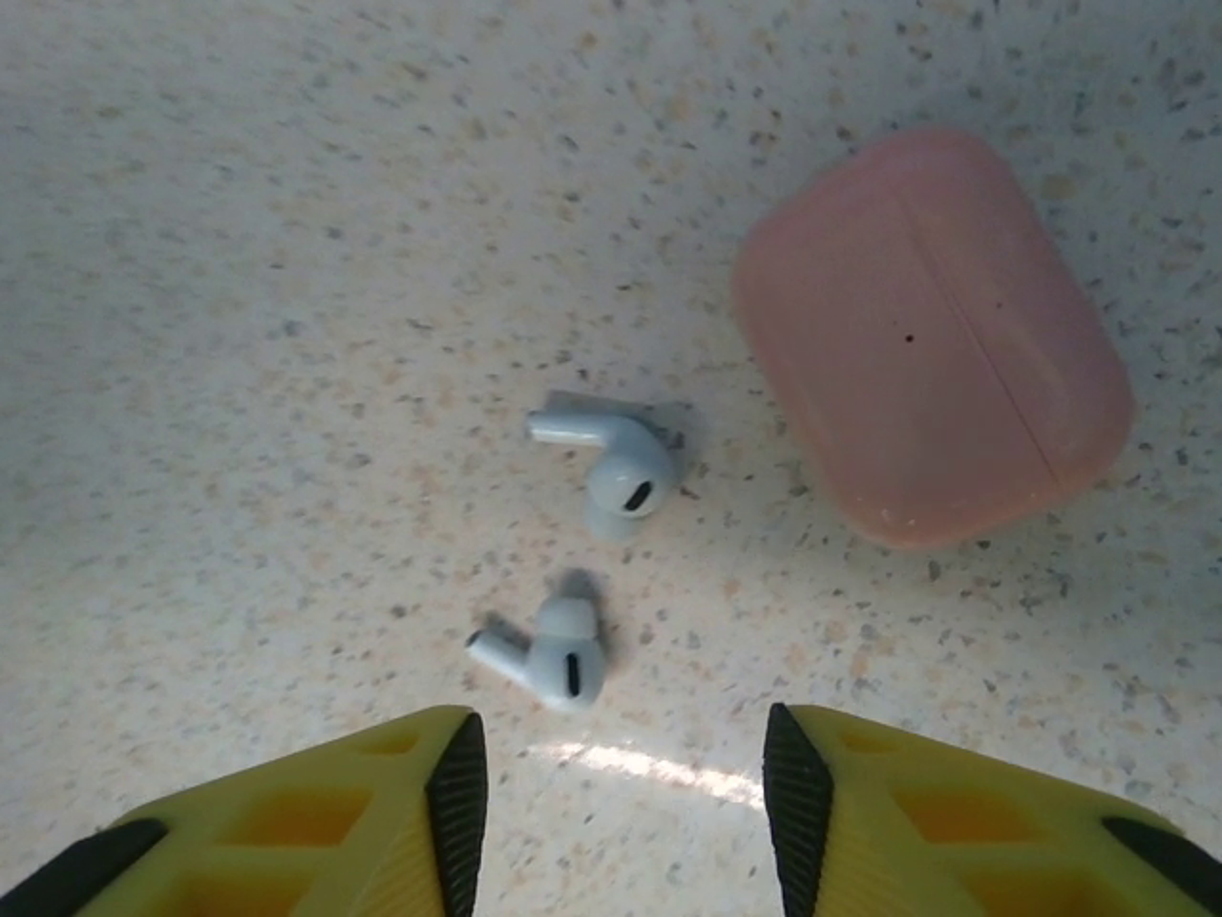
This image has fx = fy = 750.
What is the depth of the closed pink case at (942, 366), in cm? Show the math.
Real size ≈ 5.8 cm
Edges: (836, 168), (1022, 516)
Size in pixels = √((1022 − 836)² + (516 − 168)²) = 395 px
Depth = focal length × real size / size in pixels = 750 × 5.8 / 395 = 11.0 cm
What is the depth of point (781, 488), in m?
0.14
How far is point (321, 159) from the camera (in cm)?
17.5
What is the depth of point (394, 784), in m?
0.07
